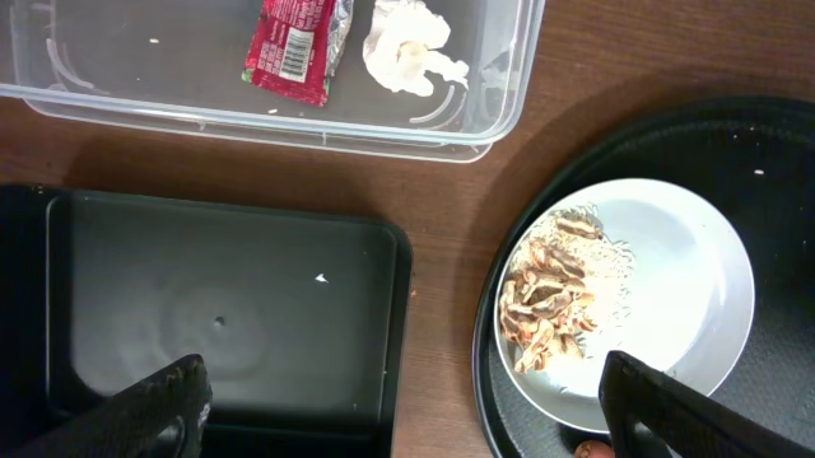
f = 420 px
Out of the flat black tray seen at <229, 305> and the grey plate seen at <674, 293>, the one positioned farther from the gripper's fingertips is the grey plate.
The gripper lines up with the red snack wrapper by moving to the left.
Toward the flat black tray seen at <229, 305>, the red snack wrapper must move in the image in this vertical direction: down.
